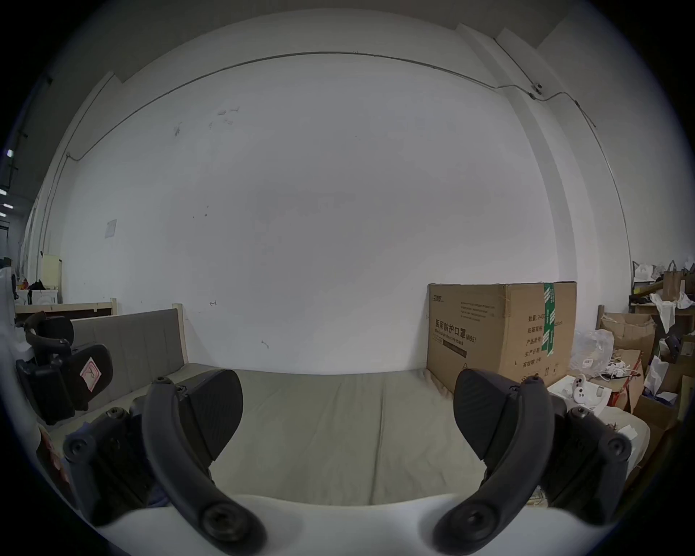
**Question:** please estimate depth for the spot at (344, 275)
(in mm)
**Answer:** around 1095 millimetres

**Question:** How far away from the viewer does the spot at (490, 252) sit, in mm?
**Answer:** around 1137 millimetres

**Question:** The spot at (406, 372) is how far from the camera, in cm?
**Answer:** around 104.3 centimetres

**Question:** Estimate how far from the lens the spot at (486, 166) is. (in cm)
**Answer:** around 114.3 centimetres

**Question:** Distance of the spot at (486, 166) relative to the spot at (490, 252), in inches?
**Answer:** around 26.0 inches

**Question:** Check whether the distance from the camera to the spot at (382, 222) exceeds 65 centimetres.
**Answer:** yep

